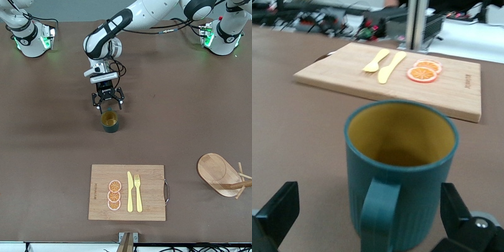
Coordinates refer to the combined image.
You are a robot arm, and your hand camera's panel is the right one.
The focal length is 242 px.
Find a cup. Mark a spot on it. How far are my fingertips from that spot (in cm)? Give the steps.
Where the fingertips would meet: at (369, 196), depth: about 16.4 cm
Cup: at (401, 171), depth: about 14.3 cm
Forward = object depth - fingertip depth = 14.3 - 16.4 = -2.1 cm
Right of the fingertips: about 2.0 cm
Down from the fingertips: about -2.3 cm
Straight-line distance = sqrt(forward^2 + right^2 + down^2) = sqrt((-2.1)^2 + 2.0^2 + (-2.3)^2) = 3.7 cm
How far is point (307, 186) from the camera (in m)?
0.241
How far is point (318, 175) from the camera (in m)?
0.256
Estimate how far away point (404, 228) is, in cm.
17.2
